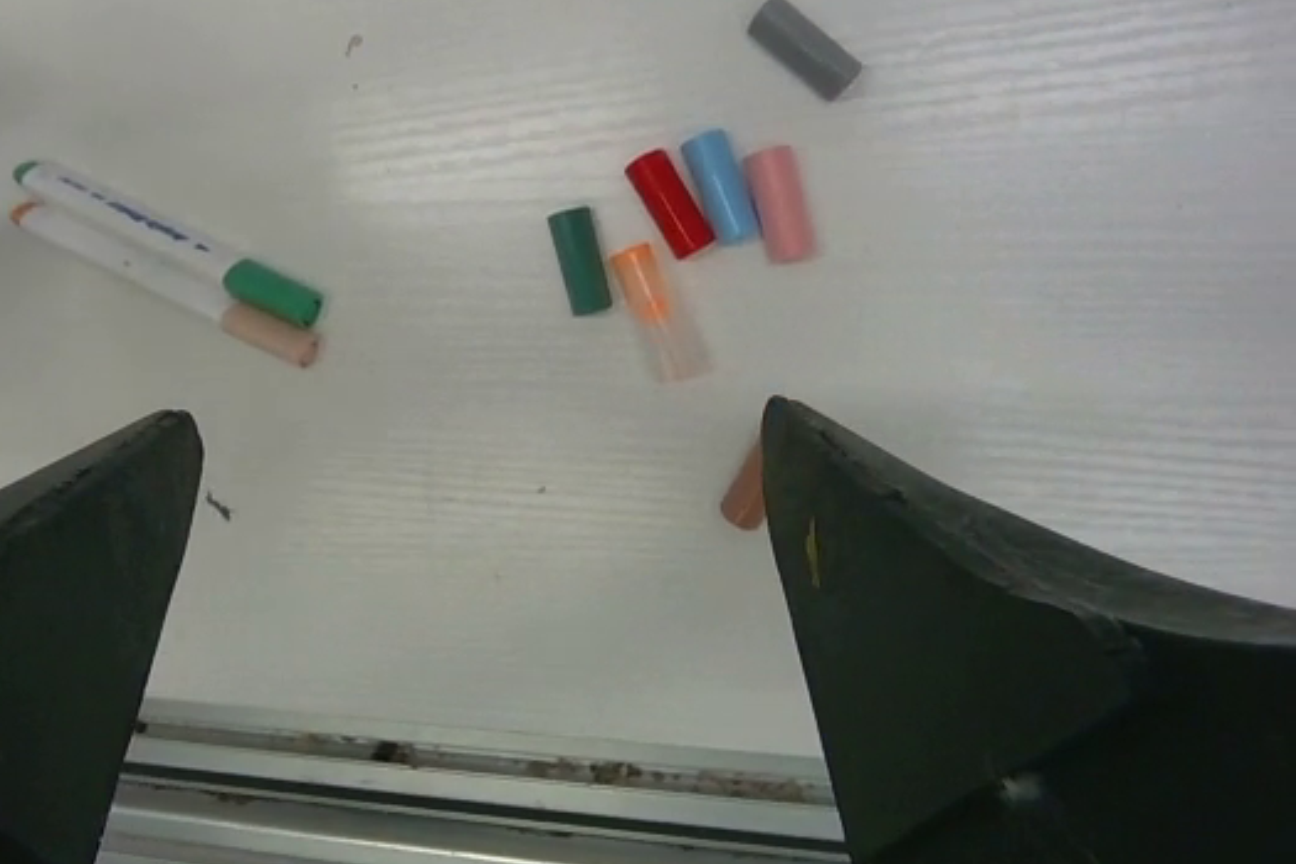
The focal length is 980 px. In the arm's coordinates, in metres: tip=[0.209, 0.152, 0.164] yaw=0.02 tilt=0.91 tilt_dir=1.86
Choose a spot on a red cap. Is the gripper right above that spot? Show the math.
Red cap: pixel (685, 225)
Where the gripper would land: (654, 367)
Gap right in the picture ≈ 0.011 m
Gap up in the picture ≈ 0.040 m
Picture right, in the arm's axes = (cos(yaw), sin(yaw)) = (cos(0.02), sin(0.02)) = (1.000, 0.020)
Picture up, in the arm's axes = (-sin(yaw), cos(yaw)) = (-0.020, 1.000)
Move = gap right × picture right + gap up × picture up = 0.011 × (1.000, 0.020) + 0.040 × (-0.020, 1.000) = (0.010, 0.040) m
Target = tip + move = (0.209, 0.152) + (0.010, 0.040) = (0.219, 0.192) m
Distance to move = √(0.010² + 0.040²) = 0.041 m
Lined up (within 0.02 m)? 0.041 ≥ 0.02, so no
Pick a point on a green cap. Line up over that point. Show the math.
Green cap: pixel (250, 280)
Where the gripper would land: (654, 367)
Gap right in the picture ≈ -0.126 m
Gap up in the picture ≈ 0.027 m
Picture right, in the arm's axes = (cos(yaw), sin(yaw)) = (cos(0.02), sin(0.02)) = (1.000, 0.020)
Picture up, in the arm's axes = (-sin(yaw), cos(yaw)) = (-0.020, 1.000)
Move = gap right × picture right + gap up × picture up = -0.126 × (1.000, 0.020) + 0.027 × (-0.020, 1.000) = (-0.127, 0.024) m
Target = tip + move = (0.209, 0.152) + (-0.127, 0.024) = (0.082, 0.176) m
Distance to move = √((-0.127)² + 0.024²) = 0.129 m
Lined up to begin with (within 0.02 m)? 0.129 ≥ 0.02, so no
